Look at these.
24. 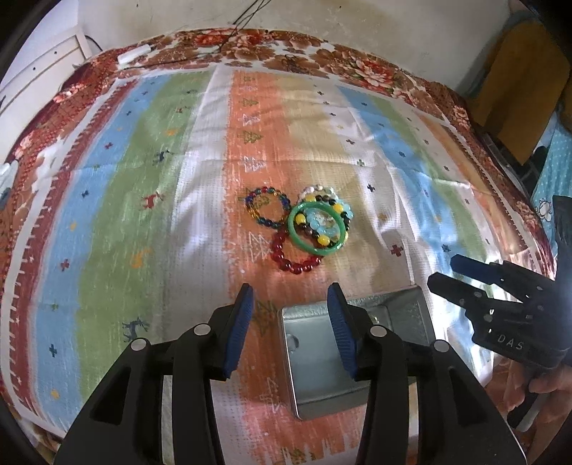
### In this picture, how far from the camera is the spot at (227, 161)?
30.7cm, roughly.

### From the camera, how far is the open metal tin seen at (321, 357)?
The camera is 19.9cm from the open metal tin seen at (321, 357).

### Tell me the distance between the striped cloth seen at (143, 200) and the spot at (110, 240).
Looks like 7.0cm.

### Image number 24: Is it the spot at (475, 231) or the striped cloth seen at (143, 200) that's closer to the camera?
The nearer one is the striped cloth seen at (143, 200).

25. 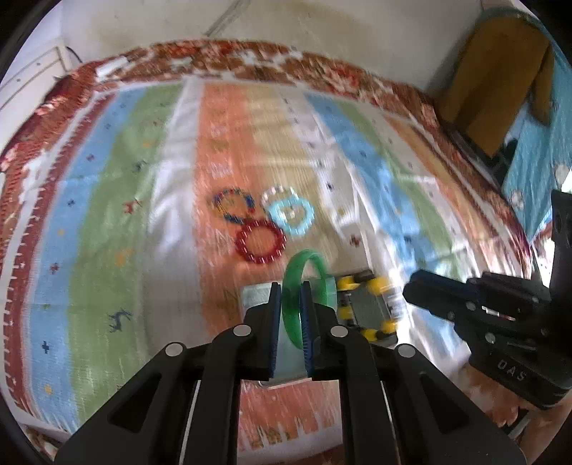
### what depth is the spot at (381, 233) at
Depth: 35.7cm.

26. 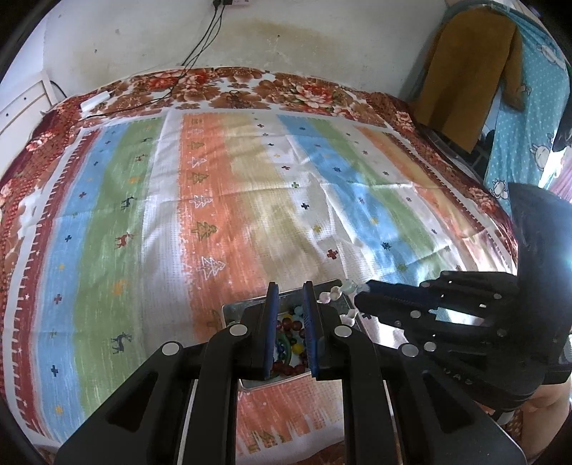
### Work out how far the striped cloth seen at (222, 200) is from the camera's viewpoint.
That's 38.3cm.

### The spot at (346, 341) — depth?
Roughly 7.1cm from the viewpoint.

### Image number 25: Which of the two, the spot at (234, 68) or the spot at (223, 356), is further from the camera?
The spot at (234, 68), by depth.

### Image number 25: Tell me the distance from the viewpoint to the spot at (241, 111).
Looks like 45.7cm.

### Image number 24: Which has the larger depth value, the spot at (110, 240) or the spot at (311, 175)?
That's the spot at (311, 175).

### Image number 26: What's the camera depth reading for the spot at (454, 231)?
Close to 51.3cm.

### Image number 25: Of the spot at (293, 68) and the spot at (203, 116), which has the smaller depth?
Looks like the spot at (203, 116).

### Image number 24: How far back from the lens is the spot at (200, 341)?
The spot at (200, 341) sits about 6.9cm away.

